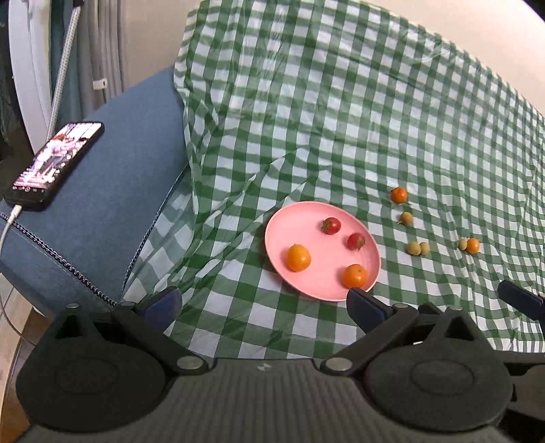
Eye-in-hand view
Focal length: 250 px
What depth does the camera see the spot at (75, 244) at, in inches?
roughly 7.6in
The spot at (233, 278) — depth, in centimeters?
roughly 35.2cm
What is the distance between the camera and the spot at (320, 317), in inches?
roughly 13.2in
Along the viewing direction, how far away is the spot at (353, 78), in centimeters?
roughly 54.6cm
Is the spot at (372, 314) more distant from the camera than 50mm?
yes
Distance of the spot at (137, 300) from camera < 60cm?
yes
